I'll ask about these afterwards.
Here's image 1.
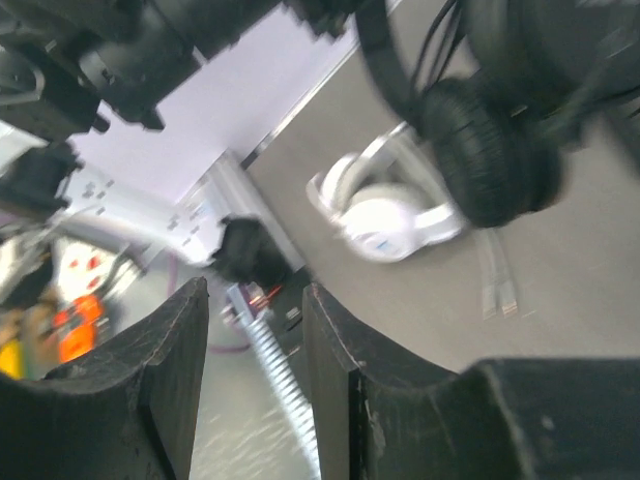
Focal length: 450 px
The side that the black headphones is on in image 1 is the right.
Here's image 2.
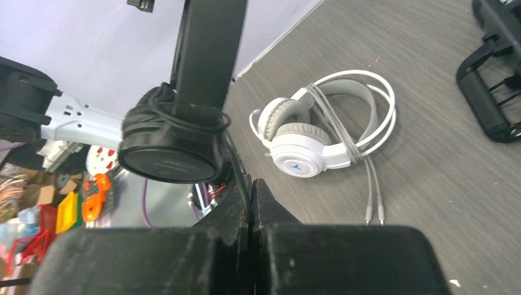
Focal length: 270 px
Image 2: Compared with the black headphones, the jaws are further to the right in the image.
